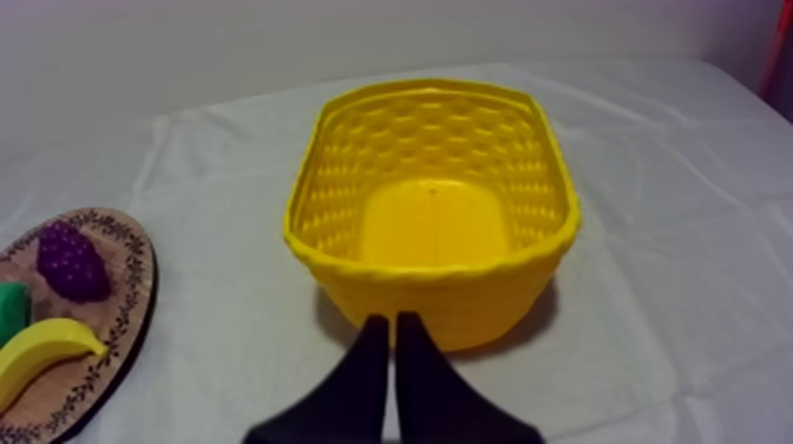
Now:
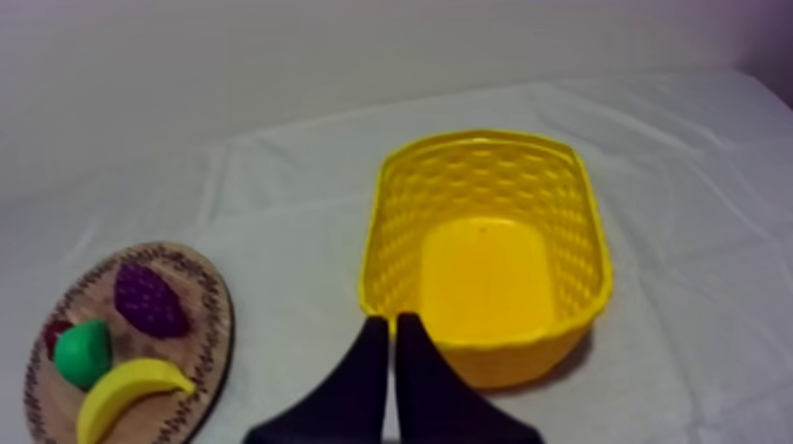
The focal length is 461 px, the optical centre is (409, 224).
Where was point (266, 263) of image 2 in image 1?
[197, 226]
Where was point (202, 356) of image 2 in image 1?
[119, 318]
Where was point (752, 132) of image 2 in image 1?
[717, 114]
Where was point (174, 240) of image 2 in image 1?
[106, 206]
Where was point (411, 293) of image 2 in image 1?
[349, 247]
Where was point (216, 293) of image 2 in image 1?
[141, 254]
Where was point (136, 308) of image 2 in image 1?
[55, 266]
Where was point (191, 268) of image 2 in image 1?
[120, 231]
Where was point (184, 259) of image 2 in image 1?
[114, 222]
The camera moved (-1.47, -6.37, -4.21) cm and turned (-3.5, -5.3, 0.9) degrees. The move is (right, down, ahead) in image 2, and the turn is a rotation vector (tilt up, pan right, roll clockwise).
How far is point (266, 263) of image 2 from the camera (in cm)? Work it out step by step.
Match in image 1: (197, 226)
Lens distortion: too large to triangulate
Estimated depth ~ 47.8 cm
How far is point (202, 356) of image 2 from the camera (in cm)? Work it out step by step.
Match in image 1: (119, 318)
Lens distortion: too large to triangulate
Estimated depth ~ 39.5 cm
